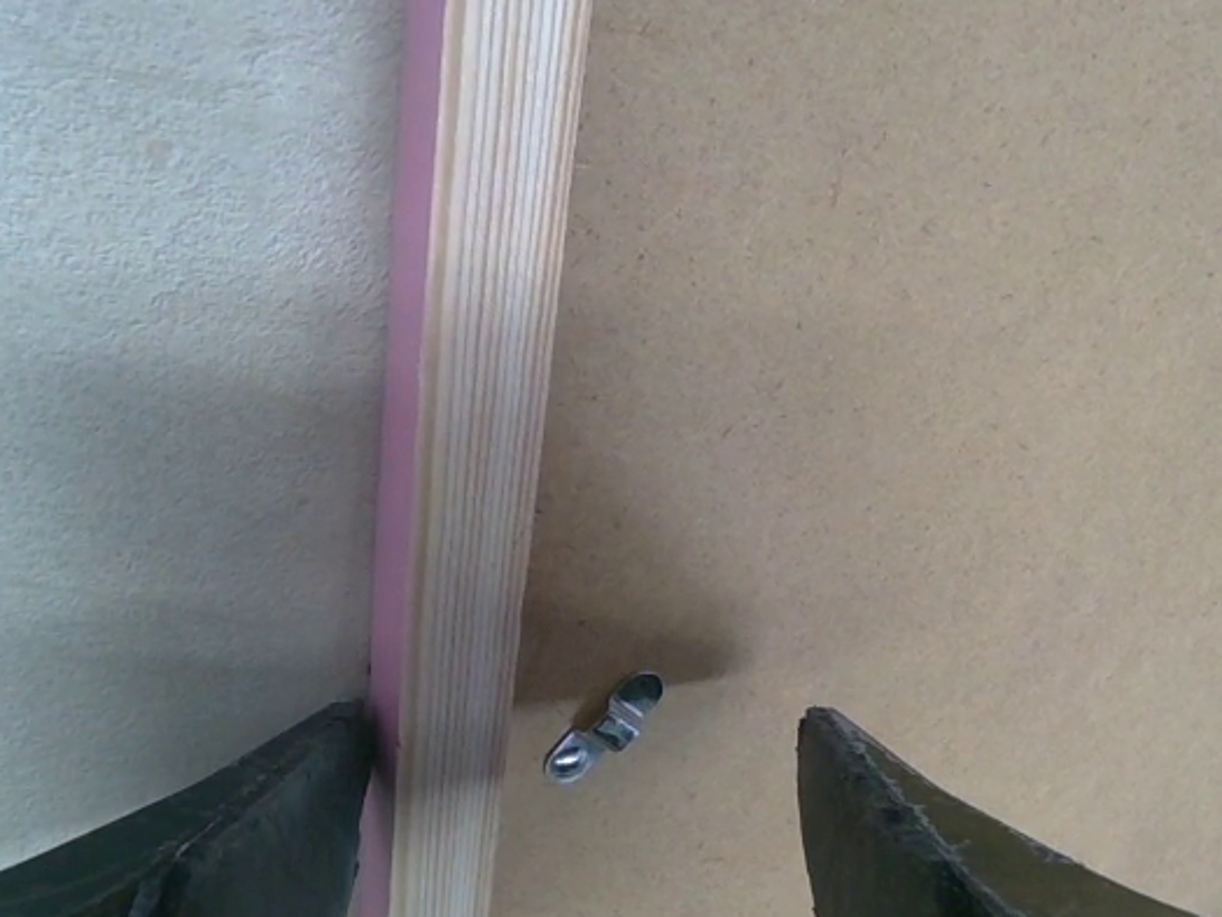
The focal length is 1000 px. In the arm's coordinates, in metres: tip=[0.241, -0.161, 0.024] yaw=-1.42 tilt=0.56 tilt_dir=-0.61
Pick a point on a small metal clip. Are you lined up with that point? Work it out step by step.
Small metal clip: at (609, 736)
Where the gripper would land: (560, 691)
Error right in the picture ≈ 0.008 m
Error up in the picture ≈ -0.009 m
Picture right, in the arm's axes = (cos(yaw), sin(yaw)) = (cos(-1.42), sin(-1.42)) = (0.150, -0.989)
Picture up, in the arm's axes = (-sin(yaw), cos(yaw)) = (0.989, 0.150)
Move = error right × picture right + error up × picture up = 0.008 × (0.150, -0.989) + (-0.009) × (0.989, 0.150) = (-0.008, -0.009) m
Goal = tip + move = (0.241, -0.161) + (-0.008, -0.009) = (0.233, -0.170) m
Distance to move = √((-0.008)² + (-0.009)²) = 0.012 m
Lined up (within 0.02 m)? 0.012 < 0.02, so yes
